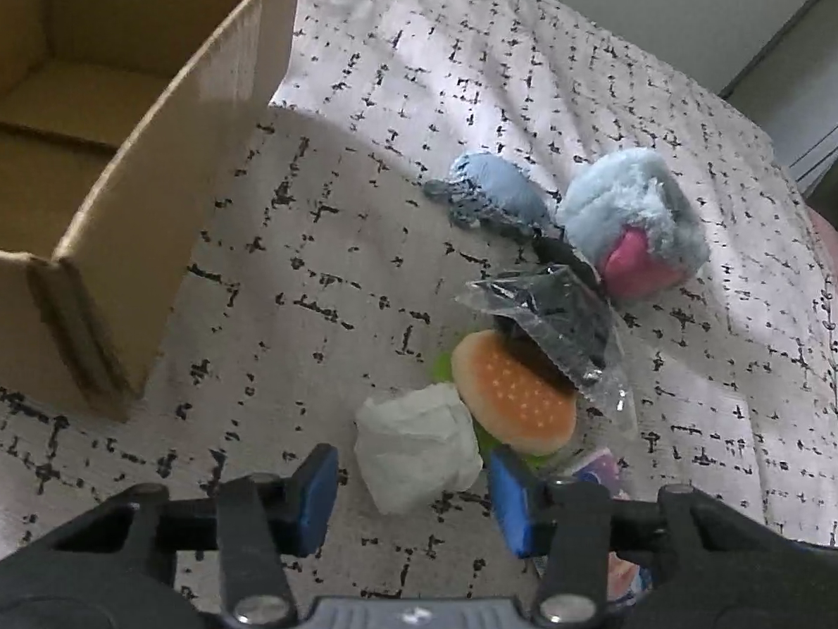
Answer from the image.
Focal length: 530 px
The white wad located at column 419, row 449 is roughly 4 centimeters across.
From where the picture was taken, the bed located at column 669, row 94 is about 43 centimeters away.
